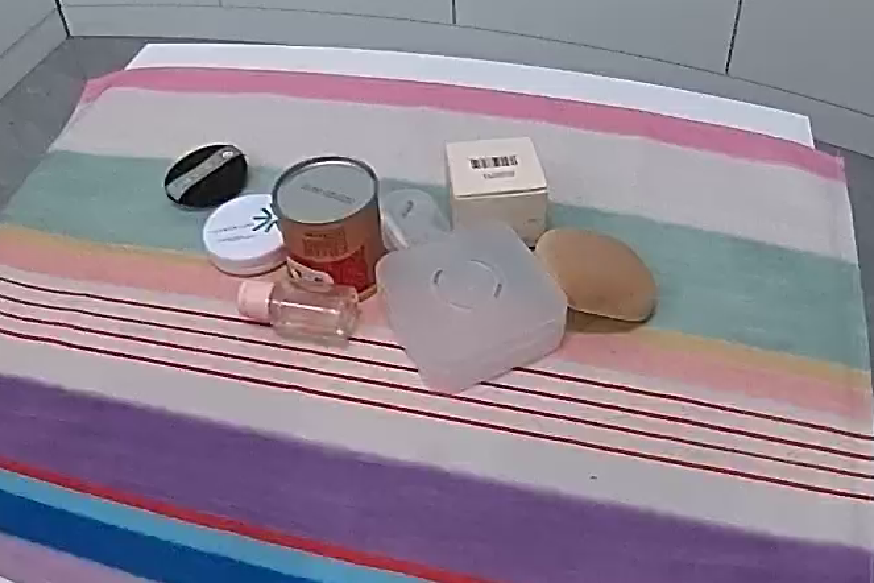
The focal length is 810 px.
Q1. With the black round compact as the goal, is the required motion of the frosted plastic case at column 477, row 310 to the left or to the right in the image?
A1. left

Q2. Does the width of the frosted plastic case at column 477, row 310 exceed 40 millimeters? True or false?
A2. true

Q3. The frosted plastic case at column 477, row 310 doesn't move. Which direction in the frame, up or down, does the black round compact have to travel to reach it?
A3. down

